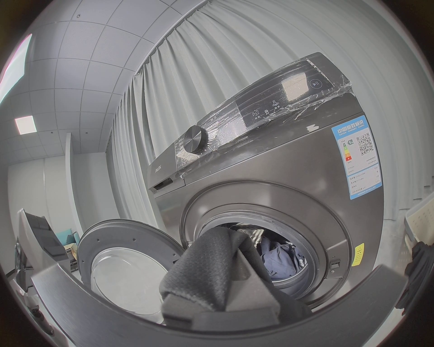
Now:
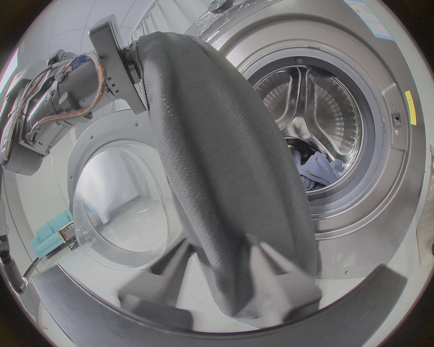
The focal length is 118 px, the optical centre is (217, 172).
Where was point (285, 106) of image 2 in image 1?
hidden
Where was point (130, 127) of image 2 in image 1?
[129, 240]
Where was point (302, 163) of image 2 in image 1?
[270, 248]
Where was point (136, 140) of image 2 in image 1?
[134, 250]
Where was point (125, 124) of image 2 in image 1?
[124, 237]
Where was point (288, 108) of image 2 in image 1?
hidden
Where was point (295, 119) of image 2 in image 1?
hidden
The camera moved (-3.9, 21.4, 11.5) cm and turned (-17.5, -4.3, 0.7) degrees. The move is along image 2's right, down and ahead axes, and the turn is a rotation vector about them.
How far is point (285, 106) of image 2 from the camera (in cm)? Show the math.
Same point in image 1: hidden, so can't triangulate
Depth by eye ≈ 37.0 cm
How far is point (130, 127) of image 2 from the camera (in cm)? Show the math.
Same point in image 1: (129, 240)
Lens distortion: too large to triangulate
Depth by eye ≈ 21.8 cm
